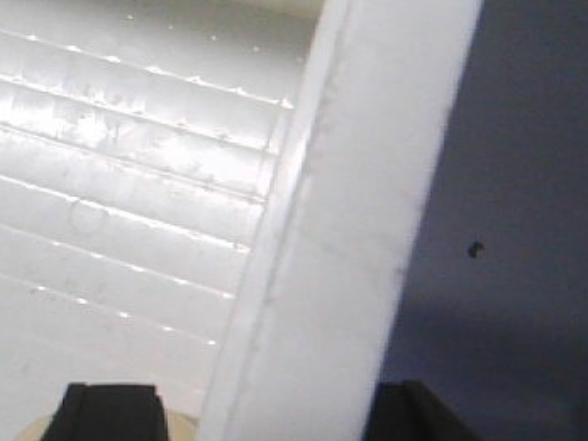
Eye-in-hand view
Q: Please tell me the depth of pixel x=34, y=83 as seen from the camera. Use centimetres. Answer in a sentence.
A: Pixel x=34, y=83 lies at roughly 31.8 cm from the camera.
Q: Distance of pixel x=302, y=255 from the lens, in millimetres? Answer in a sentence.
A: The camera sees pixel x=302, y=255 at a depth of 85 mm.
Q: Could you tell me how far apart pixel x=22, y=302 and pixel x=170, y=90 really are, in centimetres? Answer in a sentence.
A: Pixel x=22, y=302 and pixel x=170, y=90 are 9.9 cm apart.
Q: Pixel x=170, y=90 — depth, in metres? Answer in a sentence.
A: Pixel x=170, y=90 sits 0.315 m from the camera.
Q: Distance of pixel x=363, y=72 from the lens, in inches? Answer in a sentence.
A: The camera sees pixel x=363, y=72 at a depth of 3.5 in.
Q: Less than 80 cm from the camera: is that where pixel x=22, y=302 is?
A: Yep.
